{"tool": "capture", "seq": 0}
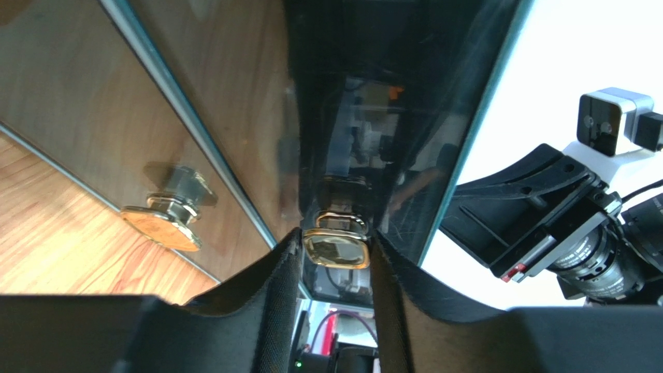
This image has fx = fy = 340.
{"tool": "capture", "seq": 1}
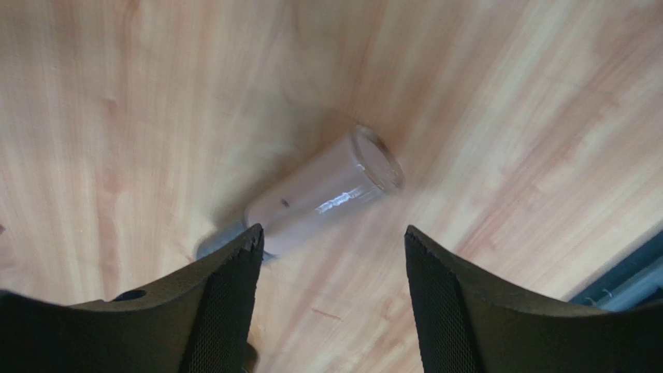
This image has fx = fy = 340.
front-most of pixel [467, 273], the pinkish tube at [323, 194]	Pixel [467, 273].
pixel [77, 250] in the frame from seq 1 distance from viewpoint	239 millimetres.
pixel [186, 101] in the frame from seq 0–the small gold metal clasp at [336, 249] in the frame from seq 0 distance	75 millimetres.
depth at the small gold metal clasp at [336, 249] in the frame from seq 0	133 millimetres.
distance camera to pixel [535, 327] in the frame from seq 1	52 millimetres.
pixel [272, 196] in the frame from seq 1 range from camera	154 millimetres.
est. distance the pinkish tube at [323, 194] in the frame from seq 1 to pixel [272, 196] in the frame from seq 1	28 millimetres.
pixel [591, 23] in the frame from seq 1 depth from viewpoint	114 millimetres.
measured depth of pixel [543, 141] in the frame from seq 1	138 millimetres.
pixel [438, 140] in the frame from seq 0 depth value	90 millimetres.
